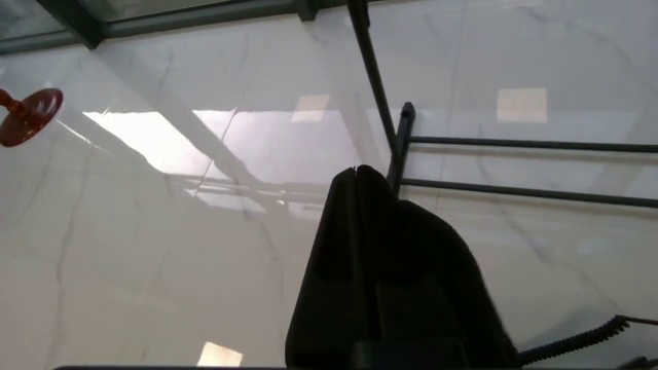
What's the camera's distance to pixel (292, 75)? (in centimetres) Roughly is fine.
134
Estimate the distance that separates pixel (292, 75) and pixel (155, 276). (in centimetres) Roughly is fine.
89
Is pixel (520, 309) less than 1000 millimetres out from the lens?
Yes
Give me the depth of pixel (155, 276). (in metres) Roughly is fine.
1.09
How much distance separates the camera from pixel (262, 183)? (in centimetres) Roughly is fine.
112
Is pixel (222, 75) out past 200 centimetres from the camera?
No
